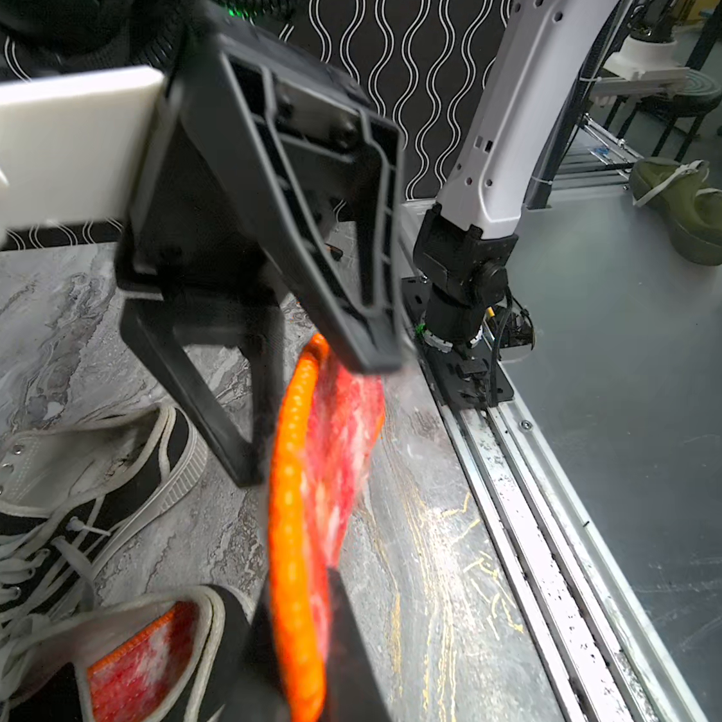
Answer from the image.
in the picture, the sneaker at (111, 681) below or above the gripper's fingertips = below
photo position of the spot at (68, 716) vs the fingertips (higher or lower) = lower
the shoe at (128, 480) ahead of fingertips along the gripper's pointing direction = 6.9 inches
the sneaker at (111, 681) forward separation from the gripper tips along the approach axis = 3.6 inches
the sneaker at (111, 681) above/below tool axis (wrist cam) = down: 8.2 inches
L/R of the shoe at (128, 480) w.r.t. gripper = left
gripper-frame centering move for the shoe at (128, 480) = left: 5.1 inches and down: 5.2 inches
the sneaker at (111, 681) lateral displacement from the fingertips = left: 4.9 inches
